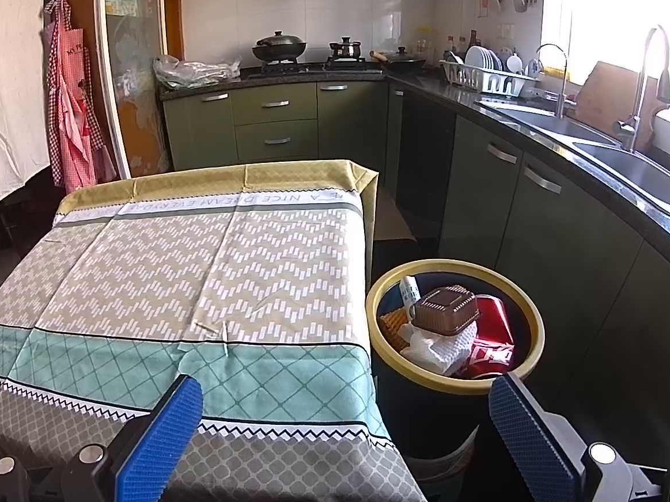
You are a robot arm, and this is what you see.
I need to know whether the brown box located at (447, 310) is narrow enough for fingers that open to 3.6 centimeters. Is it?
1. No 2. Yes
1.
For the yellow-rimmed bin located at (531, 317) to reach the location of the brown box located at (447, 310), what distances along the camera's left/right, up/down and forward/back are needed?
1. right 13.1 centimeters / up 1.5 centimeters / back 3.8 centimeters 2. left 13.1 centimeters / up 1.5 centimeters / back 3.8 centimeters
2.
